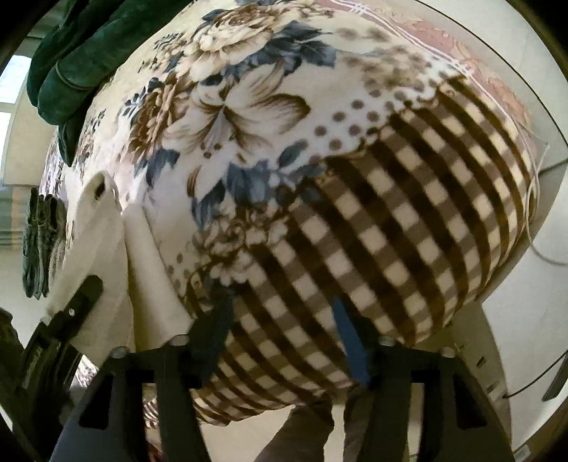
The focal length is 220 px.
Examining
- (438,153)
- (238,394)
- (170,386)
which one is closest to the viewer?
(170,386)

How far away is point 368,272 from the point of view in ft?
0.566

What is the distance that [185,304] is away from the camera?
23.6cm

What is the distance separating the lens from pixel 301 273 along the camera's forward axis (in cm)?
19.1

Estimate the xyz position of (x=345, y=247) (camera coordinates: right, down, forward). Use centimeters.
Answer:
(5.3, 0.7, 17.8)

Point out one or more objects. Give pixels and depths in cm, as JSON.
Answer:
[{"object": "blanket", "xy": [391, 213], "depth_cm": 16.5}]

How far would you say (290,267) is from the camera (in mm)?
195

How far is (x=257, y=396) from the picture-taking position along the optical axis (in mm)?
219

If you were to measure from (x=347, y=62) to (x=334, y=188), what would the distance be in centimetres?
15.1

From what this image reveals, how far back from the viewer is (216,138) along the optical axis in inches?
8.80

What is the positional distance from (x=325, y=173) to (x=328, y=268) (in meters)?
0.083

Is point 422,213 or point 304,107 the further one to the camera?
point 304,107

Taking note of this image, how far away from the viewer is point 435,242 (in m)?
0.152

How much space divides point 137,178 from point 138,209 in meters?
0.061

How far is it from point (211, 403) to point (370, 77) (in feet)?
1.482

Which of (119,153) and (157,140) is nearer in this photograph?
(157,140)

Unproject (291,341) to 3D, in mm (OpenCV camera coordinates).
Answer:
(8, 100, 196)

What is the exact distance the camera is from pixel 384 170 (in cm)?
16.5
